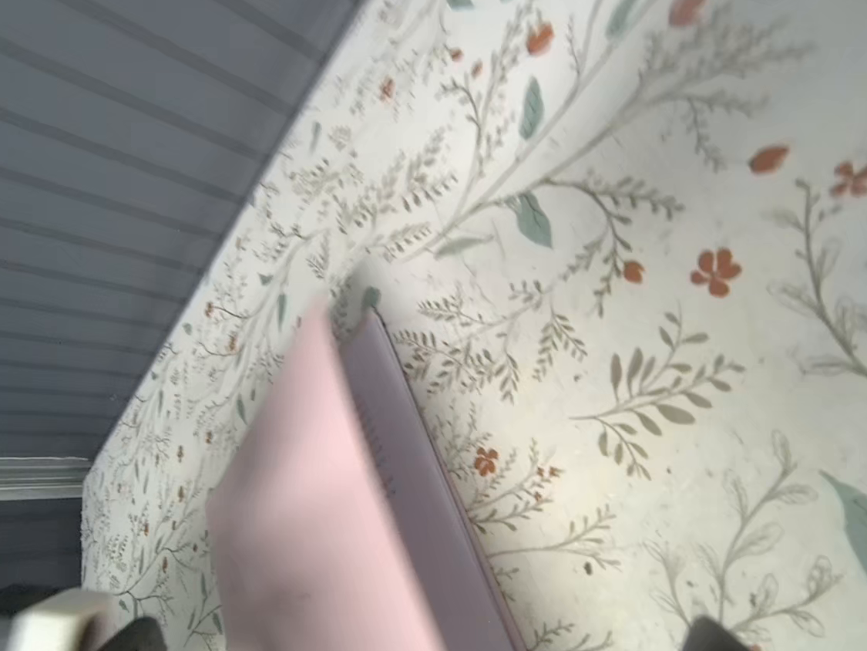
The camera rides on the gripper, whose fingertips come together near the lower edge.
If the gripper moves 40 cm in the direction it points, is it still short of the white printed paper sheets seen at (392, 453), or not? no
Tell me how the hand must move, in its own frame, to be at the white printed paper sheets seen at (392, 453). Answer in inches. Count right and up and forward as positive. (-0.7, -4.0, 7.4)
